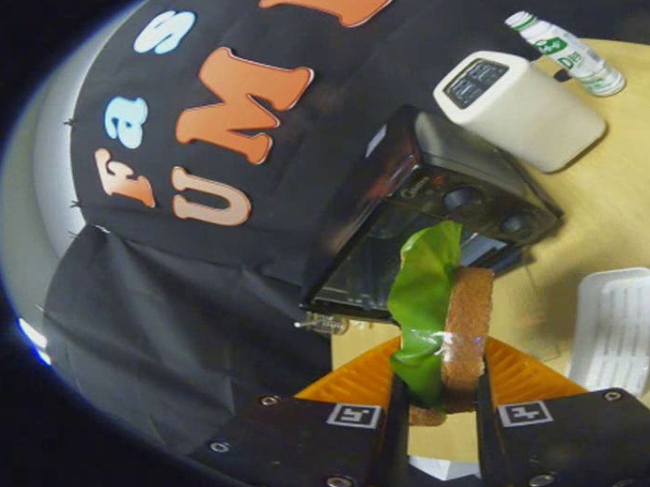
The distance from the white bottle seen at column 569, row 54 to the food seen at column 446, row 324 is 36.0 cm.
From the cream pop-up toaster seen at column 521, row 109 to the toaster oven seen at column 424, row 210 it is 15.2 cm.
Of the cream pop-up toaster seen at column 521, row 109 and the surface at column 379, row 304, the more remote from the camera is the surface at column 379, row 304.
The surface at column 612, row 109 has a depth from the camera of 20.7 cm.
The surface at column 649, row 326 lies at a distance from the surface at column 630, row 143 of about 22.4 cm.
